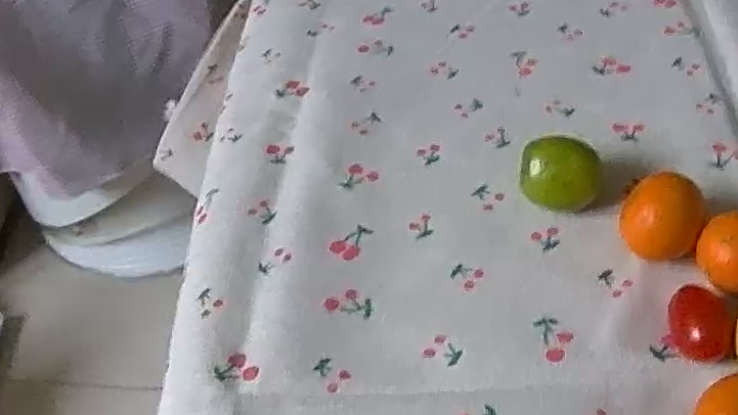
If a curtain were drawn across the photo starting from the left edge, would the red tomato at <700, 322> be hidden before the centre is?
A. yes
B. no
B. no
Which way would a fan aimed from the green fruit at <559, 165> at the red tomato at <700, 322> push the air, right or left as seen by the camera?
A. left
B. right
B. right
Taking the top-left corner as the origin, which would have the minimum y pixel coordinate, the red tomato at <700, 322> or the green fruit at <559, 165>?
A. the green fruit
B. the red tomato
A. the green fruit
